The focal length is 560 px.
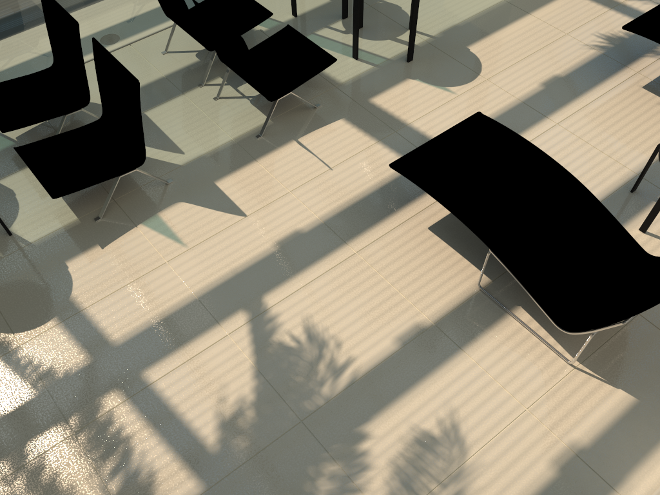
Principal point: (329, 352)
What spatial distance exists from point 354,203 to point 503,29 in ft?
9.23

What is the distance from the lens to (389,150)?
4.72m

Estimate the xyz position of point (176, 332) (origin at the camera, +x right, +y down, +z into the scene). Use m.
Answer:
(-1.05, -0.13, 3.82)

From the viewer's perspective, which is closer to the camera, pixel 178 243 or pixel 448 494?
pixel 448 494

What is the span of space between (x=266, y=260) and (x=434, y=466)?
6.30 feet

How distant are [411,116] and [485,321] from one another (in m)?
2.19

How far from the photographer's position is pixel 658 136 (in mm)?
4748

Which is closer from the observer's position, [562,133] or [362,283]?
[362,283]

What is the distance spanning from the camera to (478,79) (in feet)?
17.0

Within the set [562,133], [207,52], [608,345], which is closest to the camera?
[608,345]

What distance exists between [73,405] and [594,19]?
6031 millimetres

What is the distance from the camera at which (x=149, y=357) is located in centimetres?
373

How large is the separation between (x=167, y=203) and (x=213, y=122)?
1.01 metres

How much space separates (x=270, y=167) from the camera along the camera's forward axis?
4635mm

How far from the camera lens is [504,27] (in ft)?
18.4

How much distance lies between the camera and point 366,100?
5059mm

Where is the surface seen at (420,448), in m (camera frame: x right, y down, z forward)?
(0.54, 0.58, 3.36)

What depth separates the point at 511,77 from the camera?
5.20 meters

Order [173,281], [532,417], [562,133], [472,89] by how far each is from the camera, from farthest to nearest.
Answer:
[472,89] → [562,133] → [173,281] → [532,417]

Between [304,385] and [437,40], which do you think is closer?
[304,385]

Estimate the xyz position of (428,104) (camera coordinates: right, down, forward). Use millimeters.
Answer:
(884, -2216, 5021)

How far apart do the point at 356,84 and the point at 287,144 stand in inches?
40.0

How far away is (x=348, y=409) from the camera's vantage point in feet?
11.5
